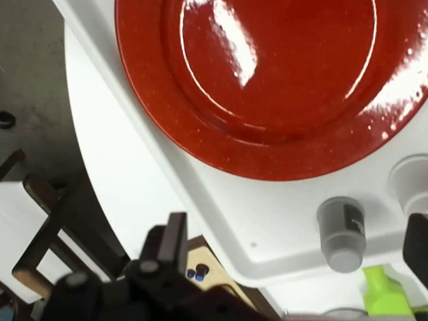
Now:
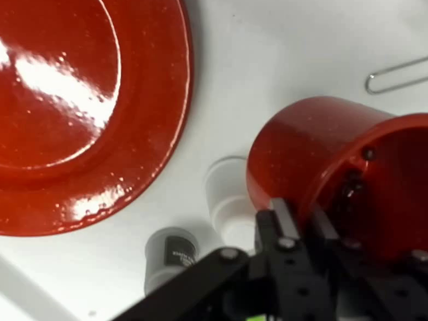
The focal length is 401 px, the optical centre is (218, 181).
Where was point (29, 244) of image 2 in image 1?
[229, 180]
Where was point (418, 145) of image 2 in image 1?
out of view
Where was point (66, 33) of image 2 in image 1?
[333, 26]
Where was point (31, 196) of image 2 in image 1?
[252, 146]
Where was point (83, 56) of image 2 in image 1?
[339, 46]
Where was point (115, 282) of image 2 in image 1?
[283, 227]
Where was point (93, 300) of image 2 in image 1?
[259, 235]
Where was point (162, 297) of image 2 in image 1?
on the gripper
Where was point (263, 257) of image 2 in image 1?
on the gripper
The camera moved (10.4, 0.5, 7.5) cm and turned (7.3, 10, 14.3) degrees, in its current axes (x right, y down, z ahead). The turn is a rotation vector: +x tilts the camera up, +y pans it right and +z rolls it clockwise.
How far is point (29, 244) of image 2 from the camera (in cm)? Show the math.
In image 1: (229, 180)
Lens distortion: small
Corrected for the turn = (229, 180) rotated by (-7.3, -10, -14.3) degrees = (165, 237)
Shift in x = 165 - 29 = 136 px
Pixels from centre = 165 - 218 = -53 px
Depth = (focal length · move right - pixels from centre · move ahead) / shift = (401 · 10.4 - (-53) · 7.5) / 136 = (4170.4 - (-397.5)) / 136 = 4567.9 / 136 = 33.6 cm
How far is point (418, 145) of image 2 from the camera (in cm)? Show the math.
In image 1: out of view, so can't triangulate
Depth ≈ 19.2 cm
